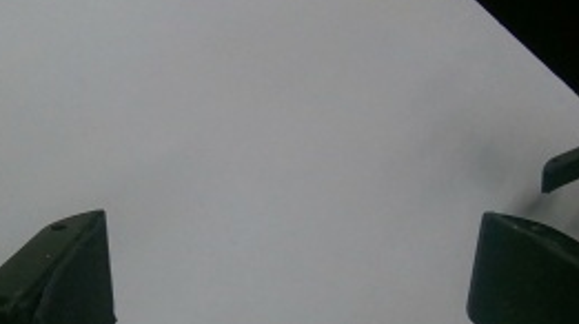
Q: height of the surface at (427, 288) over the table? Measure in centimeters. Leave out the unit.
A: 0.0
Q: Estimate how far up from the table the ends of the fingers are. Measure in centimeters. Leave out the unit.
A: 12.1
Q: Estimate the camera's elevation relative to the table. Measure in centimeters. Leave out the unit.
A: 21.2
